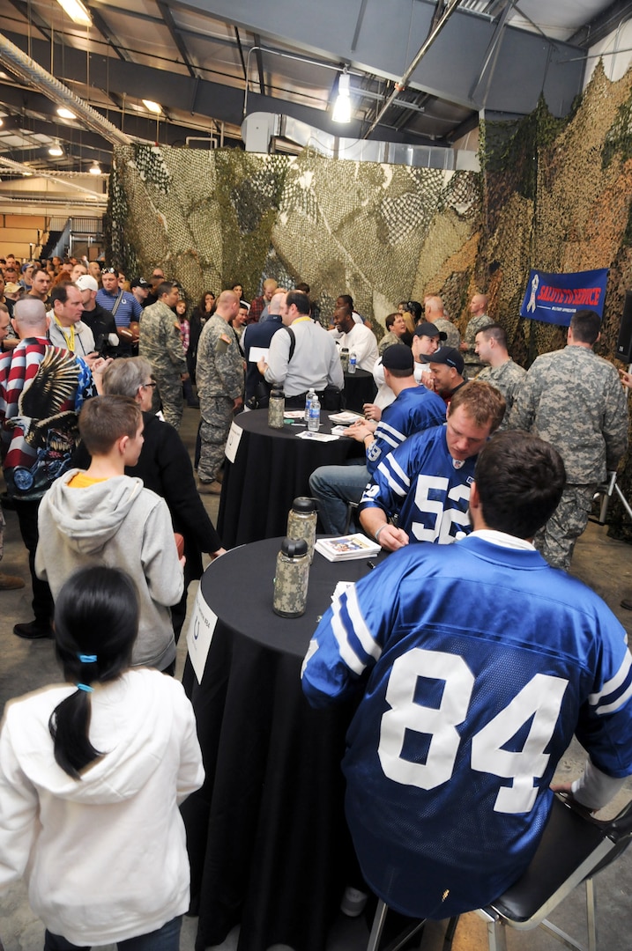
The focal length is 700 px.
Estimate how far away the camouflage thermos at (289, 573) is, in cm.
185.0
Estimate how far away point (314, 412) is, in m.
4.211
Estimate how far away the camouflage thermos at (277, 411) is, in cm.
420.3
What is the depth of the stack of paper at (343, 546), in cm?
235.9
